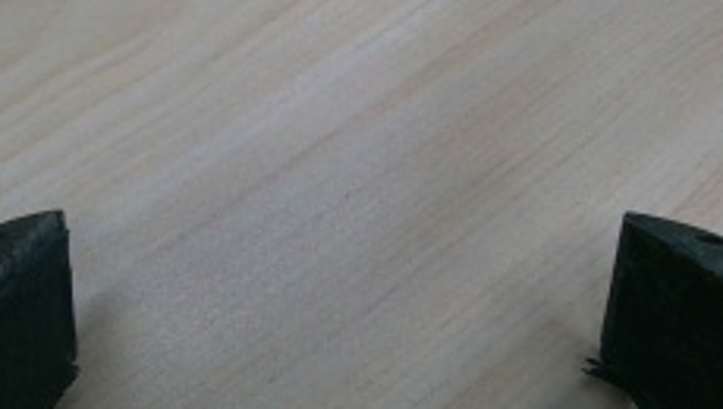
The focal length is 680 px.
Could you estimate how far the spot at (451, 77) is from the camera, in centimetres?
13.2 centimetres
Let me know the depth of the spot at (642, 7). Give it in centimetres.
14.5 centimetres
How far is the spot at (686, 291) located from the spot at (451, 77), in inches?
2.5 inches
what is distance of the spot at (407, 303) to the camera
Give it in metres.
0.110 metres
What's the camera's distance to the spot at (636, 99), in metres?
0.134 metres
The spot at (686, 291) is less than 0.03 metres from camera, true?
no
